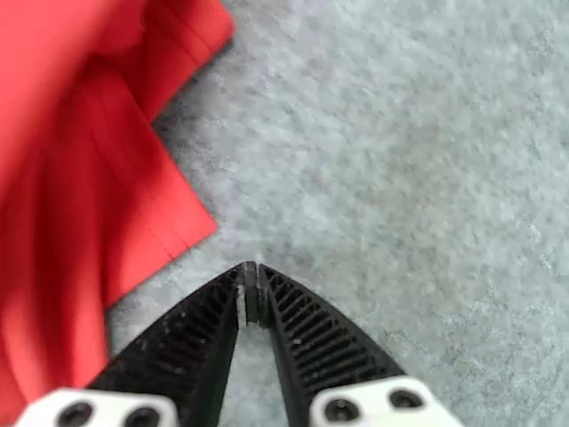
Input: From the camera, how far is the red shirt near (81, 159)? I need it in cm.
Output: The depth is 12.9 cm.
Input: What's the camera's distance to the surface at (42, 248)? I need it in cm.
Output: I'd estimate 12.9 cm.
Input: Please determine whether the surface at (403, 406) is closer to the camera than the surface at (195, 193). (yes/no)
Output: Yes.
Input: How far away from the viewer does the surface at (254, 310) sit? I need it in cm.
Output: 12.2 cm.
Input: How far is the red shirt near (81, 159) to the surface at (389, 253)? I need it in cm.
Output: Around 11.3 cm.
